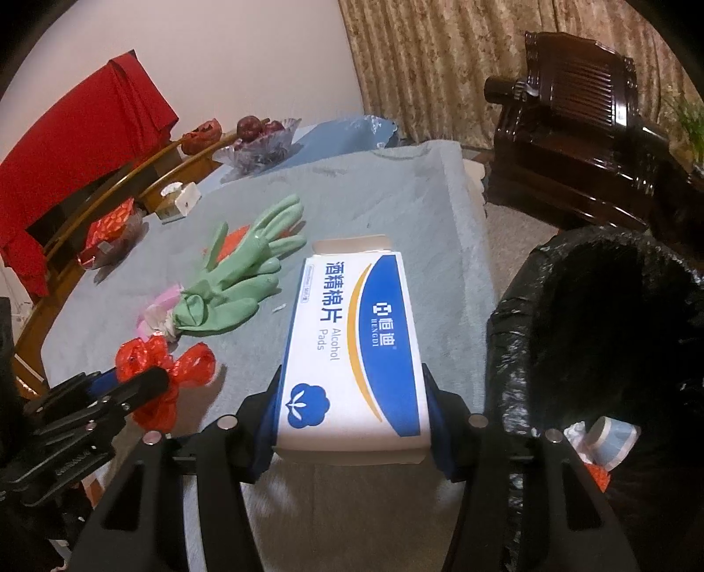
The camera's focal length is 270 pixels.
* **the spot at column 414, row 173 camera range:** 355 millimetres
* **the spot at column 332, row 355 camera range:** 104 millimetres
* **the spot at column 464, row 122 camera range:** 1622 millimetres
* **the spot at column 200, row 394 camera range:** 199 millimetres
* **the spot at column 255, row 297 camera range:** 246 millimetres
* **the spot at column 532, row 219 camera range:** 1003 millimetres
